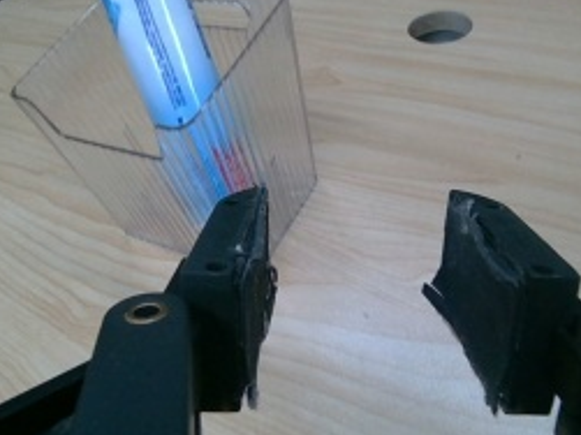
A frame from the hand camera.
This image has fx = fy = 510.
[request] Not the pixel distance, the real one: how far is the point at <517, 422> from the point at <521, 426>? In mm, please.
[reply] 2 mm
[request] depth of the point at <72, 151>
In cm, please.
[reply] 25.0 cm
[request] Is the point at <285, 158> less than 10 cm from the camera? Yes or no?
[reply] no
